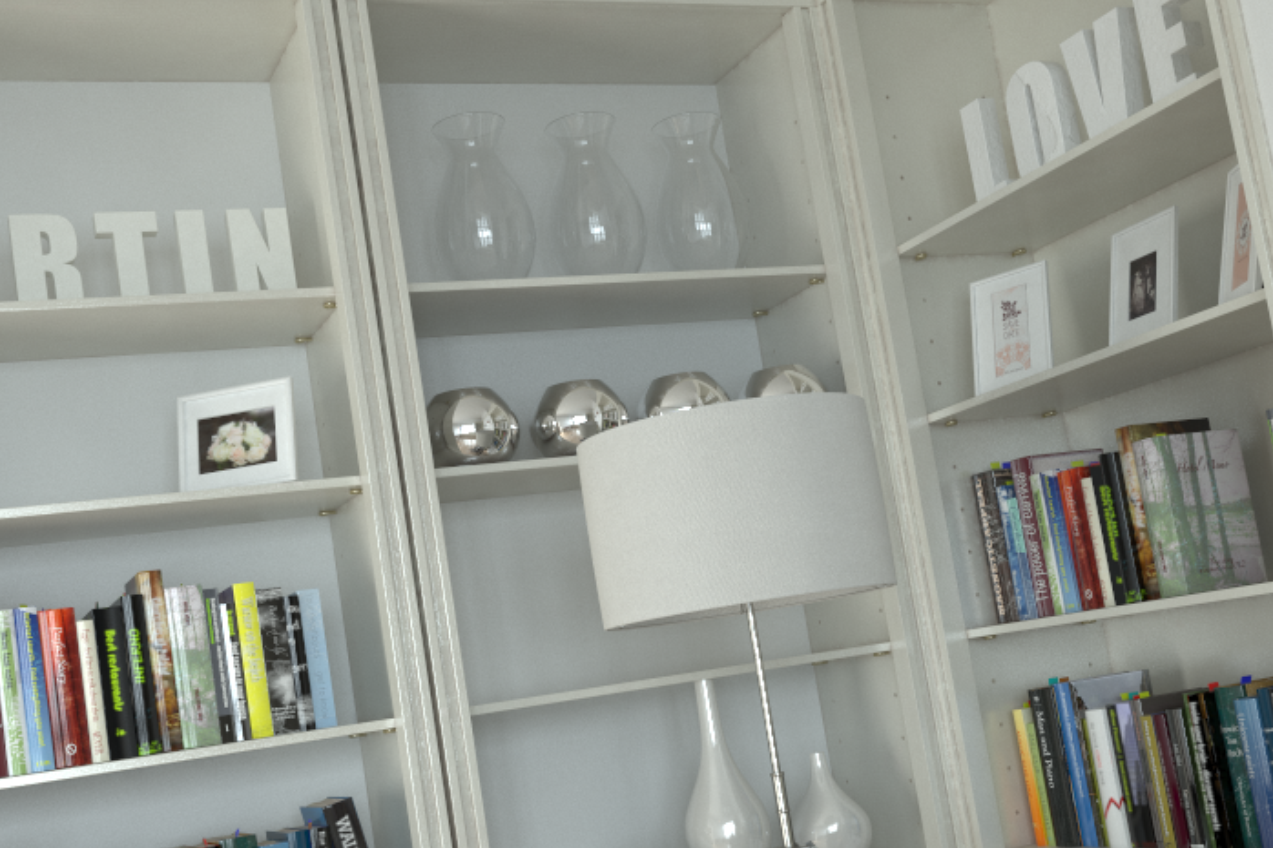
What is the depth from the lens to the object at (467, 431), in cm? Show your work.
Opposite edges: (428, 427), (519, 427)
Physical size across the view ≈ 16.0 cm
Apparent size = 519 − 428 = 91 px
Focal length ≈ 1620 px
Distance from the camera = focal length × physical size ÷ apparent size = 1620 × 16.0 ÷ 91 = 284.8 cm
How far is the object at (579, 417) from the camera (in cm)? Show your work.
Opposite edges: (534, 442), (615, 393)
Physical size across the view ≈ 17.4 cm
Apparent size = √((615 − 534)² + (442 − 393)²) = 95 px
Distance from the camera = focal length × physical size ÷ apparent size = 1620 × 17.4 ÷ 95 = 296.7 cm
